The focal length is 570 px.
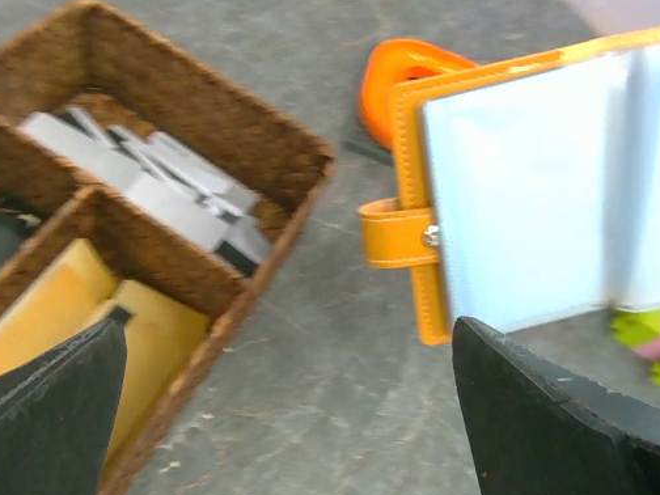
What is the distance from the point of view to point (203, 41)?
0.46m

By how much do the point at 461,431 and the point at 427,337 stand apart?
166mm

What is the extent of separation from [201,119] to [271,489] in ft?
0.77

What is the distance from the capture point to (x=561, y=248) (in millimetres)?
211

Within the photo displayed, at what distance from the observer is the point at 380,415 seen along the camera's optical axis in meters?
0.35

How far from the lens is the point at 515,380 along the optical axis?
10.7 cm

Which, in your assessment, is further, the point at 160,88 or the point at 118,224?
the point at 160,88

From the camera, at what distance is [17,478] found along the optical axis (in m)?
0.09

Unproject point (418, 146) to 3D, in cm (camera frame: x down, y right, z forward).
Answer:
(-3.4, 2.9, 19.4)

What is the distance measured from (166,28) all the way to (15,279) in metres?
0.28

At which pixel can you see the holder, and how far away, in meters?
(542,195), 0.201 meters

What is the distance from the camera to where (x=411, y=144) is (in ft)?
0.64

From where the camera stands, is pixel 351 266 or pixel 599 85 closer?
pixel 599 85

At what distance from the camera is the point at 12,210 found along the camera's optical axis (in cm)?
31.7

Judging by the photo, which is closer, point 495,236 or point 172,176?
point 495,236

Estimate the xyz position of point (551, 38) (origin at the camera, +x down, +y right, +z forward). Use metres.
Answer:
(-0.227, 0.241, 0.636)

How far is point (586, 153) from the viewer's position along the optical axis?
19.8 centimetres

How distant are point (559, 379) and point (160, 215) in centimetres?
28.4
